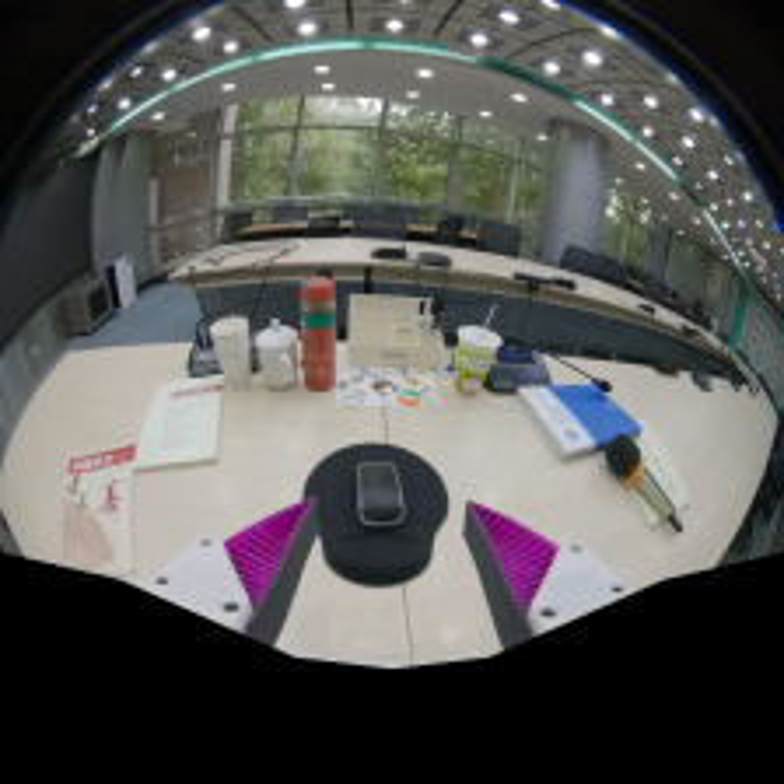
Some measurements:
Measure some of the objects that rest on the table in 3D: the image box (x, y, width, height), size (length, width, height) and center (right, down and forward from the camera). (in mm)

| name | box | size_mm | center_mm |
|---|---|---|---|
| black mouse pad | [304, 444, 144, 140] | [232, 196, 15] | [-15, 159, 411] |

